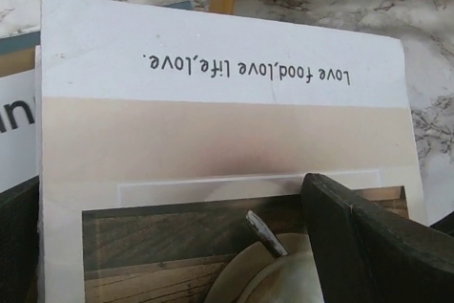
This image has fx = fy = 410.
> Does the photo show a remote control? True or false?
false
